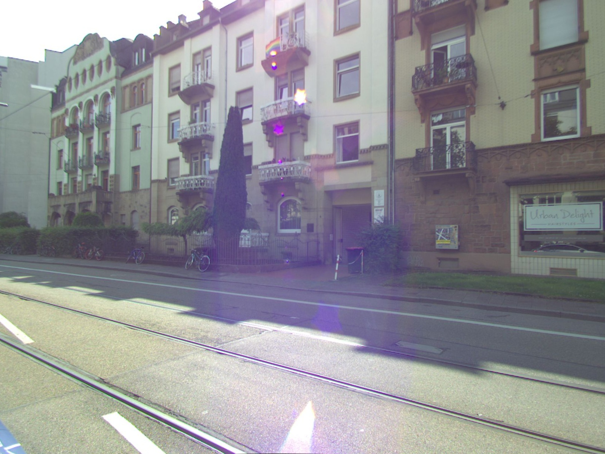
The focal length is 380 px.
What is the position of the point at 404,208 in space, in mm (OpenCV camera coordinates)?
(4756, -829, 17990)

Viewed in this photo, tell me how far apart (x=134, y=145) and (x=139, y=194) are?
4529 millimetres

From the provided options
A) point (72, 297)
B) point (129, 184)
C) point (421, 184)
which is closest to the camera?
point (72, 297)

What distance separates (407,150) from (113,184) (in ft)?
83.9

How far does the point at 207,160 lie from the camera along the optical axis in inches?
1016

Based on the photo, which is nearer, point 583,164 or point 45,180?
point 583,164

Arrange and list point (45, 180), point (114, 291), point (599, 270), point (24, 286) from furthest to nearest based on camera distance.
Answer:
point (45, 180)
point (599, 270)
point (24, 286)
point (114, 291)

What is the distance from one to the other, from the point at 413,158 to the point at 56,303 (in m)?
14.3

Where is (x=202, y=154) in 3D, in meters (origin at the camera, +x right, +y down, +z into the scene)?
(-7.04, -4.91, 26.03)

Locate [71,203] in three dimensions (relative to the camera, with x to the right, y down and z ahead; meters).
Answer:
(-21.03, -2.05, 33.14)

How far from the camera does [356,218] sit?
23.4 metres

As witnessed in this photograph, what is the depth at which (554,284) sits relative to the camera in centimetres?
1112

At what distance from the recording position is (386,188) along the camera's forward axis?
720 inches

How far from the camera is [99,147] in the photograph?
33.9 meters

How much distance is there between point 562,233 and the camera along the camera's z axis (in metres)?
17.5

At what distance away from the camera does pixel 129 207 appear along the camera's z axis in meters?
31.3

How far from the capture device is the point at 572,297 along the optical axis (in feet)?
31.9

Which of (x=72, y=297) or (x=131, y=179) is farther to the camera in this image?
(x=131, y=179)

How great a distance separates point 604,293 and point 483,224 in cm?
656

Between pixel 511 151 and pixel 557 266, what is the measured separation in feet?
15.2

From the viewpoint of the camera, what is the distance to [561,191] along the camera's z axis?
14649mm

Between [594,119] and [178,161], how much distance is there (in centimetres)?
2421

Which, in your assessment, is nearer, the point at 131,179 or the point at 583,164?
the point at 583,164
